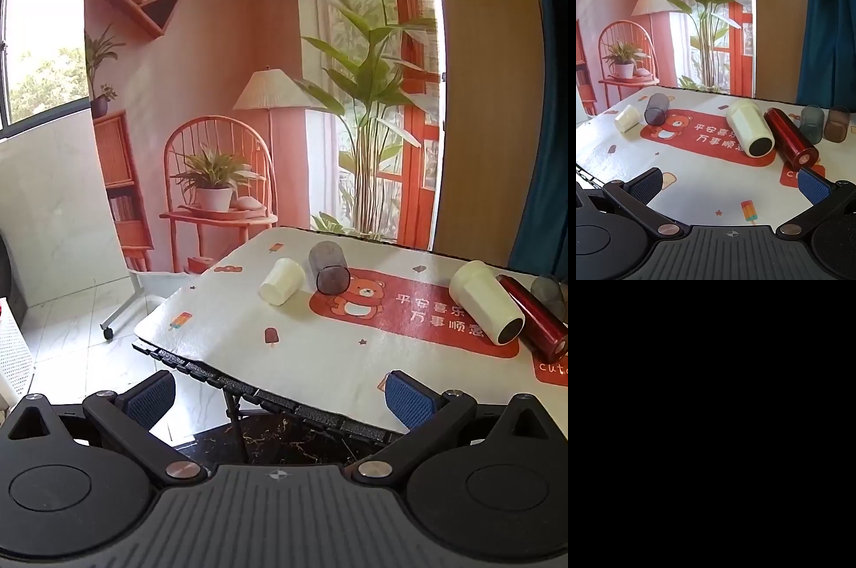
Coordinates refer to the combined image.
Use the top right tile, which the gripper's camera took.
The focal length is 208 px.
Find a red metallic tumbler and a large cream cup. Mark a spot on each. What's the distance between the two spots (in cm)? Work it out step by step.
Red metallic tumbler: at (791, 137), depth ≈ 43.4 cm
Large cream cup: at (750, 128), depth ≈ 44.6 cm
Difference in the image plane ≈ 9.2 cm
Depth difference = 44.6 - 43.4 = 1.2 cm
Distance = √(difference in the image plane² + depth difference²) = √(9.2² + 1.2²) = 9.3 cm
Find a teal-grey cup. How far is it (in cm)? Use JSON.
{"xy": [811, 123], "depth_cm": 47.0}
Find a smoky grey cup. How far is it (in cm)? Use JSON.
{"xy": [656, 109], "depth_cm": 57.1}
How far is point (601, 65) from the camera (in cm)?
106.3
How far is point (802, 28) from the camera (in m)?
0.602
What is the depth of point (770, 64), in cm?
81.2
